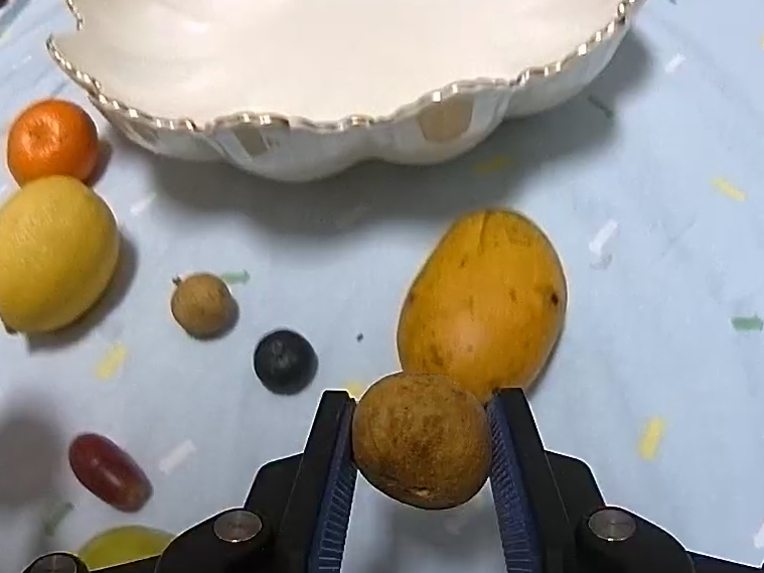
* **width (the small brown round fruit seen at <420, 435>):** 2.5 cm
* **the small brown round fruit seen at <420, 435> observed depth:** 10.4 cm
